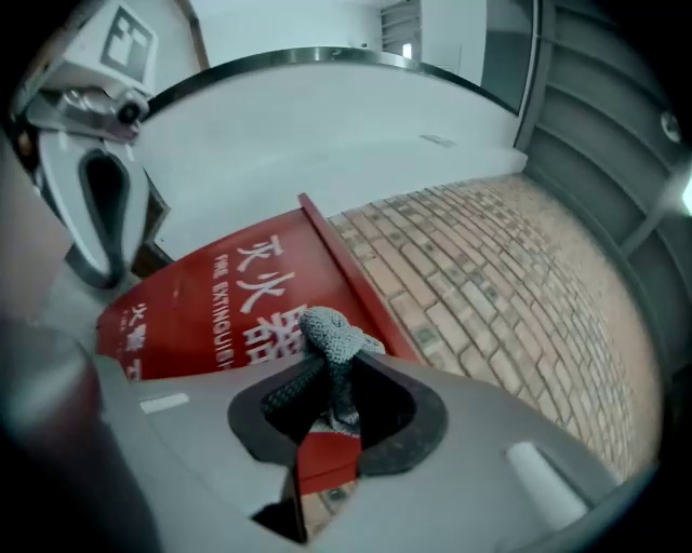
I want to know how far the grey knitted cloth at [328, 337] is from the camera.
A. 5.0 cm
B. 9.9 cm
B. 9.9 cm
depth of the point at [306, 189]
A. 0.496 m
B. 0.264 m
A. 0.496 m
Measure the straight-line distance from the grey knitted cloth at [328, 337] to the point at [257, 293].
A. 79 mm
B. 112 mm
B. 112 mm
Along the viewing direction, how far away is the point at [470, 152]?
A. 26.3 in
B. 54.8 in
A. 26.3 in
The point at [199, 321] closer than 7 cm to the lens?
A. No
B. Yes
A. No
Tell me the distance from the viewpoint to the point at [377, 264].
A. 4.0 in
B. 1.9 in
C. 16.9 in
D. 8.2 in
C. 16.9 in
